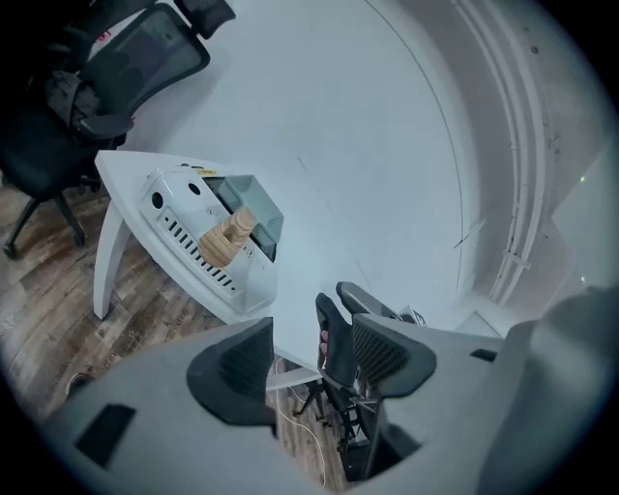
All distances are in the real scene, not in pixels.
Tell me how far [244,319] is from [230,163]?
0.715m

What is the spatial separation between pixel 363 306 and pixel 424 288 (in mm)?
1578

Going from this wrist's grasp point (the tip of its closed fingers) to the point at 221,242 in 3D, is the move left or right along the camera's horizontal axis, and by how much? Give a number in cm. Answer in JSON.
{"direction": "left", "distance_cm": 7.1}

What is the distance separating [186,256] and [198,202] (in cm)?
8.1

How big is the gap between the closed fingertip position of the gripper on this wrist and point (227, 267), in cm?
15.5

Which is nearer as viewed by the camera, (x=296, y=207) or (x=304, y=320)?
(x=304, y=320)

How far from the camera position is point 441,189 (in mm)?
834

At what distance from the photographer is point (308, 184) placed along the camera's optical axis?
71.6cm

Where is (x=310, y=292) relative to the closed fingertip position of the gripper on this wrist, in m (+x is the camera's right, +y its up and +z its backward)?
(-0.006, -0.190, -0.642)

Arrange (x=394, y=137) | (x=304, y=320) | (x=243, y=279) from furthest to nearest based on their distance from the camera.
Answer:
(x=394, y=137) → (x=304, y=320) → (x=243, y=279)

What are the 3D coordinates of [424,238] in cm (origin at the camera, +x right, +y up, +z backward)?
(89.4, 6.6, -98.1)

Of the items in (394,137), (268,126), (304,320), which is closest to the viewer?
(304,320)

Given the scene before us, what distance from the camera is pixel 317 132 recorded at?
2.009ft

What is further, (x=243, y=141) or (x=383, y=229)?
(x=383, y=229)

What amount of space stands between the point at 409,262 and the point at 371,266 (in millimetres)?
367

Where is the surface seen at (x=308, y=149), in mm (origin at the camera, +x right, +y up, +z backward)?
(-12, 481, -642)

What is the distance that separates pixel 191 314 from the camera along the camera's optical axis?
0.761 metres

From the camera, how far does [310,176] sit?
0.701 metres

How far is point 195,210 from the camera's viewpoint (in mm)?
168

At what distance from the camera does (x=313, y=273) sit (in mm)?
943

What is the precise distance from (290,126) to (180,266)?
74.0cm

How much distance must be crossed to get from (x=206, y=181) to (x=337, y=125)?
703 millimetres

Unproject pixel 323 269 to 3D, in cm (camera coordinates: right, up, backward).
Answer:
(8.5, -14.8, -94.2)

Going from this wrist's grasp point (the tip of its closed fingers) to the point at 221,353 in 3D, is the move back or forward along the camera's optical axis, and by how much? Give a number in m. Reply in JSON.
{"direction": "back", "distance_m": 0.065}

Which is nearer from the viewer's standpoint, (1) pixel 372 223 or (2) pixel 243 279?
(2) pixel 243 279

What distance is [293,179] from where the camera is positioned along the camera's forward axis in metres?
0.695

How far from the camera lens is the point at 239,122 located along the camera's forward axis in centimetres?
53.4
